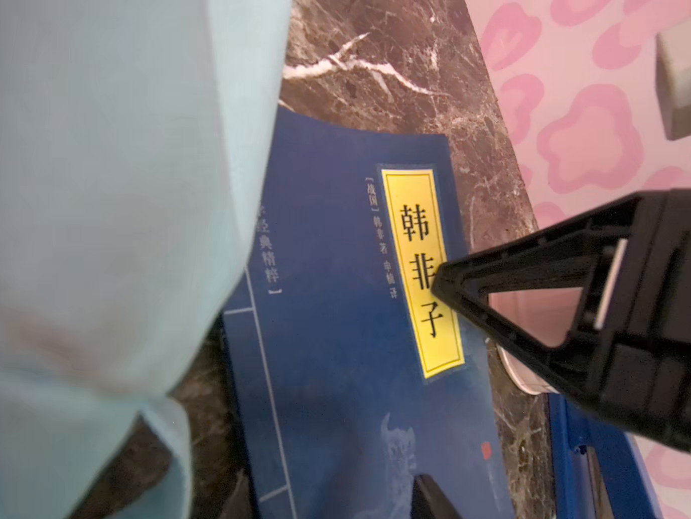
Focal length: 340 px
**Question:** is the yellow label farther than 30 centimetres from the gripper fingertips, measured straight-line? Reply YES or NO.
**Answer:** NO.

**Question:** In the picture, does the blue book sit to the left or to the right of the jaws of the gripper?
**Answer:** Right.

**Question:** Does the yellow label need to move down or up in the image so that it reaches the blue book?
**Answer:** Down.

**Question:** If the camera-carrying gripper advances 9 centimetres, do the fingertips travel past the point even with the blue book? Reply YES or NO.
**Answer:** YES.

